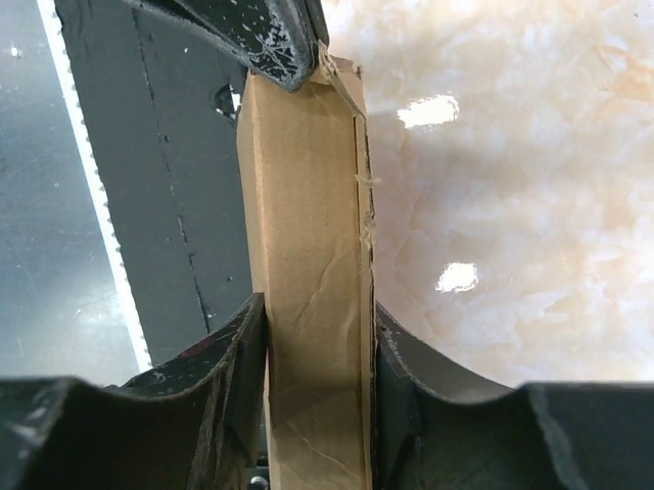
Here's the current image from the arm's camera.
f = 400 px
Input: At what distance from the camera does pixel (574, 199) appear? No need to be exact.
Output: Pixel (574, 199) sits about 21 cm away.
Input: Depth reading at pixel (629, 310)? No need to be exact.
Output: Approximately 21 cm.
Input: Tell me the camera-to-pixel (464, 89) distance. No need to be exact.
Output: The depth is 21 cm.
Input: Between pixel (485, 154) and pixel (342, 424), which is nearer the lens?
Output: Closer: pixel (342, 424)
